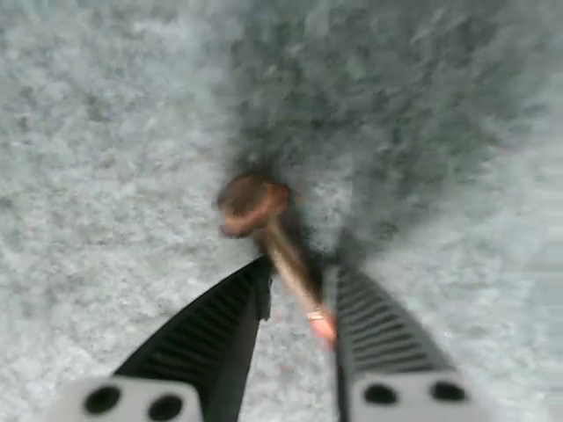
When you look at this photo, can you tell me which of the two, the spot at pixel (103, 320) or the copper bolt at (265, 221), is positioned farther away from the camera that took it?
spot at pixel (103, 320)
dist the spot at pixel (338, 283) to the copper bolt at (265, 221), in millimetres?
28
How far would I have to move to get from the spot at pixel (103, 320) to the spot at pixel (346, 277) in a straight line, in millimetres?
82
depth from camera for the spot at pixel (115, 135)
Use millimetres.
106
